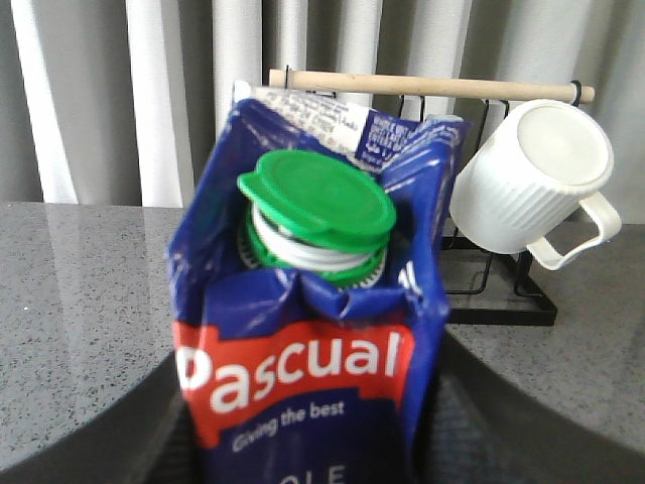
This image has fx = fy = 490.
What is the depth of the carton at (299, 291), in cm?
7.4
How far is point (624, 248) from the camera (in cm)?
54.4
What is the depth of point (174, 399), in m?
0.08
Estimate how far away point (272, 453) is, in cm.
8.3
